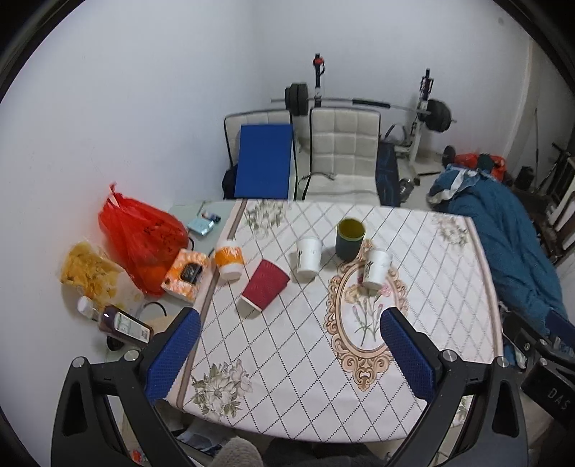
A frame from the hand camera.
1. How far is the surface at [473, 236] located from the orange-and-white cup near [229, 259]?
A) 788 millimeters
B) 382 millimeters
A)
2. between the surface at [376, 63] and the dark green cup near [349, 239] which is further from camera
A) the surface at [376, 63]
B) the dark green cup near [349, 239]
A)
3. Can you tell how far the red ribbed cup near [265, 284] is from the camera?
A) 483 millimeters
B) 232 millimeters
A)
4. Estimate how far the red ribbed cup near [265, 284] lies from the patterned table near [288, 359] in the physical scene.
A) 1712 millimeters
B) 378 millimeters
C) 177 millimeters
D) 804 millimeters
C)
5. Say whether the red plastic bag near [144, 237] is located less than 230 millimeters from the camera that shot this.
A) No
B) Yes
A)
